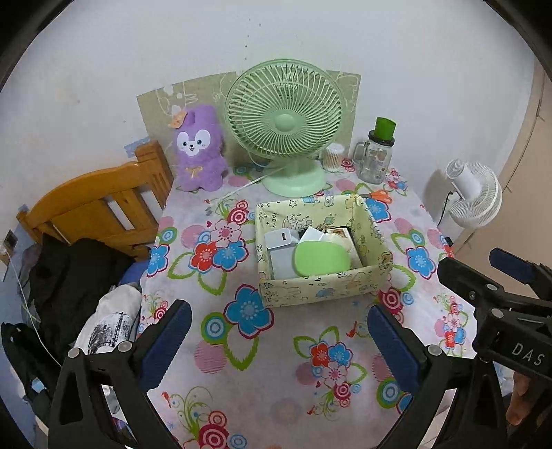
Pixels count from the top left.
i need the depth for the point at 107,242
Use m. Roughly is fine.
It's 0.71 metres away.

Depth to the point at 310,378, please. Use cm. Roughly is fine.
Roughly 27 centimetres.

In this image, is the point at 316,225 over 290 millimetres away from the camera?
yep

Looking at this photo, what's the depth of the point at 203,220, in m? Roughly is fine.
Roughly 0.47 metres.

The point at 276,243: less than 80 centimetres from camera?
yep

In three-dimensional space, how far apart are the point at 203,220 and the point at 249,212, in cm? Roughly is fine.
Best guess: 11 centimetres.

